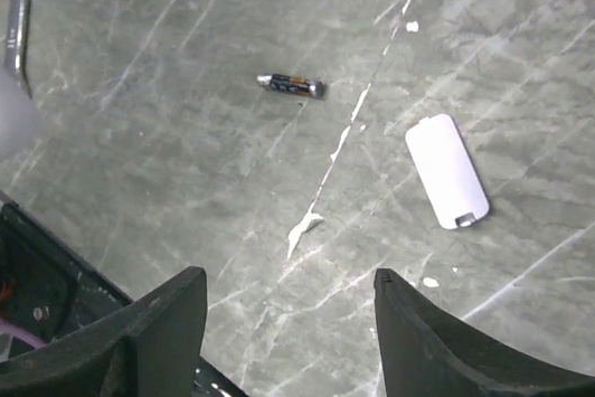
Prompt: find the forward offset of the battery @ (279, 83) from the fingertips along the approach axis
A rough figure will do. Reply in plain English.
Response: It's 7 inches.

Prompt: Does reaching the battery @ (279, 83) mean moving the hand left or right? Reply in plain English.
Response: Easy: left.

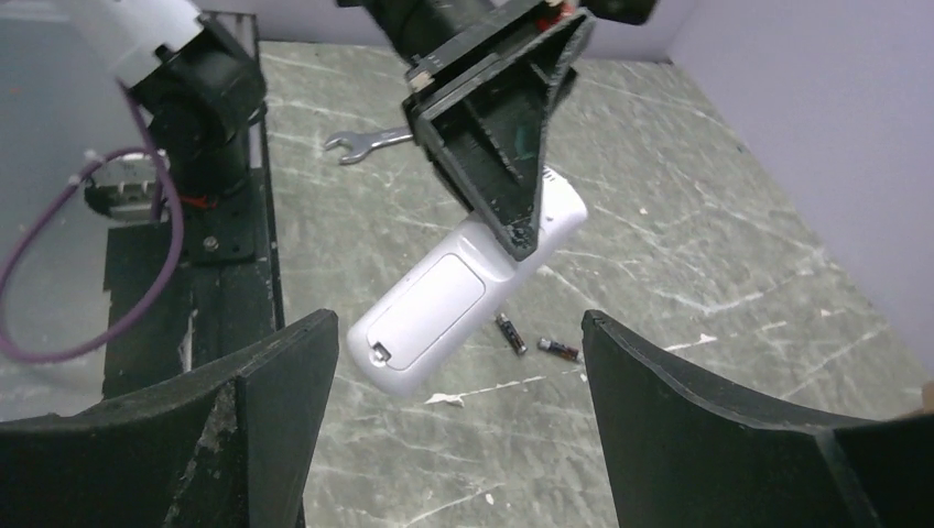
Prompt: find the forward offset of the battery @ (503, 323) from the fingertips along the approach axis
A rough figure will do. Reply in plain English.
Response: It's 7 inches.

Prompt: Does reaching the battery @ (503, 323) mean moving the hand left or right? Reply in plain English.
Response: Easy: right.

